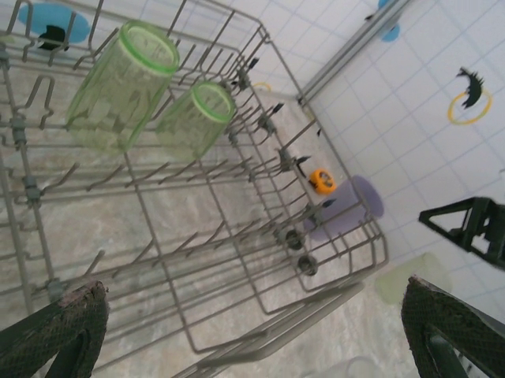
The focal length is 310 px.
Q1. How far are the tips of the gripper jaws from the translucent green cup @ (116, 98) in centimeters? Number only.
A1. 28.5

Q2. How far must you still advance to be level with the dish rack @ (223, 289) in centimeters? Number only.
A2. 24.0

Q3. Exercise: find the lateral displacement from the fingertips to the dish rack @ (223, 289). In centimeters, please. Number only. Count right as positive.
A3. -4.0

